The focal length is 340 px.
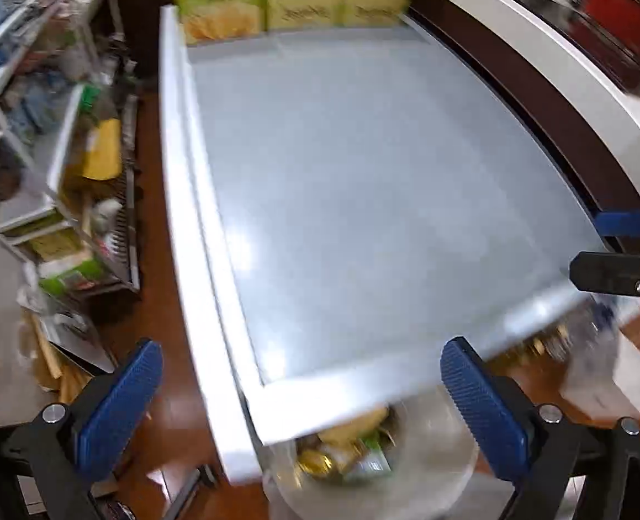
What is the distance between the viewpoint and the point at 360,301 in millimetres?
211

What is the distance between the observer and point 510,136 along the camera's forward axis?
0.312 meters

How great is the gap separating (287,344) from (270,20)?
38.9cm

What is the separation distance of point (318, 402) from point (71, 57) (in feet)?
3.028

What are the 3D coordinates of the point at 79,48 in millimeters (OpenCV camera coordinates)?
(-590, -525, 558)

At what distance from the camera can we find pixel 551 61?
0.769 feet

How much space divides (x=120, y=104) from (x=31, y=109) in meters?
0.635

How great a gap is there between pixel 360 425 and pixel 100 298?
0.844 meters

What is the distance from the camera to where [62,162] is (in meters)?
0.517

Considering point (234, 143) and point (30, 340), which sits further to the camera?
point (30, 340)

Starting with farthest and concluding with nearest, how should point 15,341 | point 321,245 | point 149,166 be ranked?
point 149,166 > point 15,341 > point 321,245

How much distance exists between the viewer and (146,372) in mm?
91

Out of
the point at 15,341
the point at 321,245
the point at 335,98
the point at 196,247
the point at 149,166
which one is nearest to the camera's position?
the point at 196,247

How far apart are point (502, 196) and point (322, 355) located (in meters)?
0.209

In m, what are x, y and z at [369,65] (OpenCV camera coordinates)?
(0.060, -0.224, 0.344)

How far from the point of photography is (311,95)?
0.998 feet

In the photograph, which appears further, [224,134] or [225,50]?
[225,50]

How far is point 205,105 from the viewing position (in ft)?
0.940

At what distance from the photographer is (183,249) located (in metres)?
0.196

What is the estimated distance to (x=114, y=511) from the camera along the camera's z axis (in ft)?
1.823

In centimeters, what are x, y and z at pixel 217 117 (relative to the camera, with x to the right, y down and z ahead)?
(-9.2, -12.9, 27.9)

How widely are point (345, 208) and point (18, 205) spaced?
0.639m

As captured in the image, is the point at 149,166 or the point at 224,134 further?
the point at 149,166
